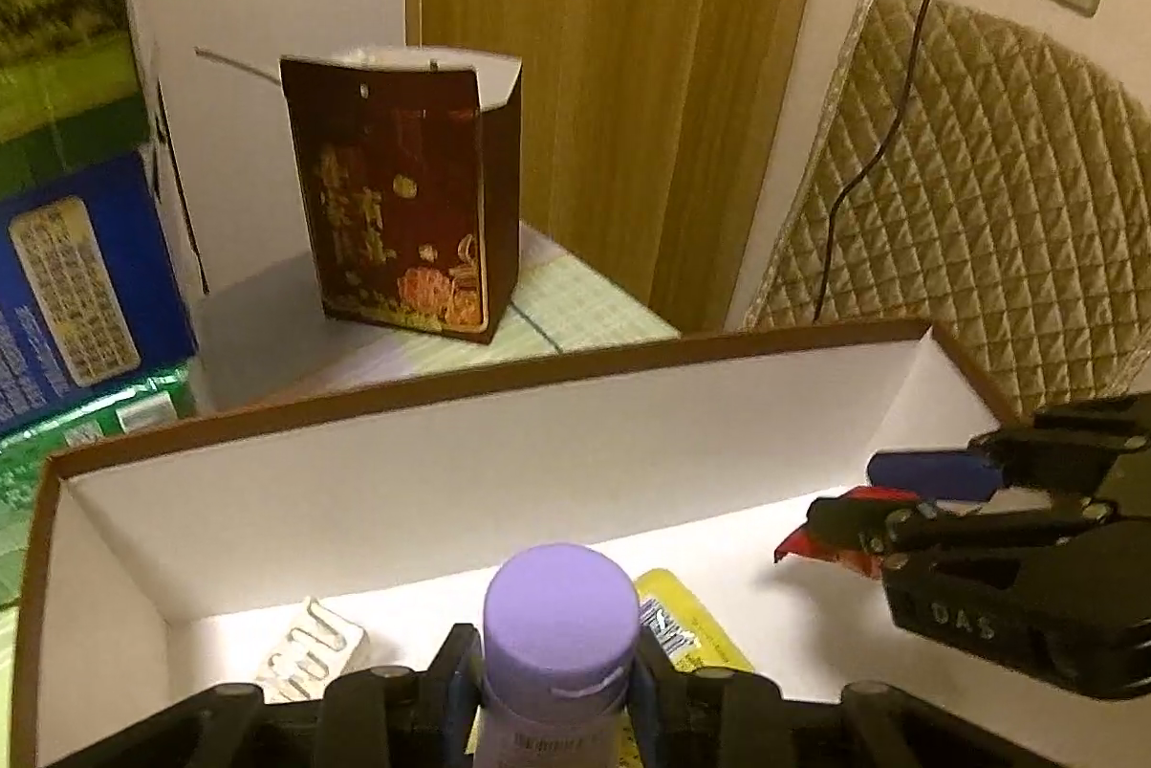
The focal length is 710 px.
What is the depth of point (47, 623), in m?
0.168
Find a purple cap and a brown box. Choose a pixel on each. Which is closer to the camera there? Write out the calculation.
Purple cap: at (561, 608), depth: about 12.1 cm
Brown box: at (407, 138), depth: about 29.8 cm
Depths: 12.1 < 29.8
Closer: purple cap
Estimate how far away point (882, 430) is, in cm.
31.5
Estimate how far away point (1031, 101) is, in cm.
49.0
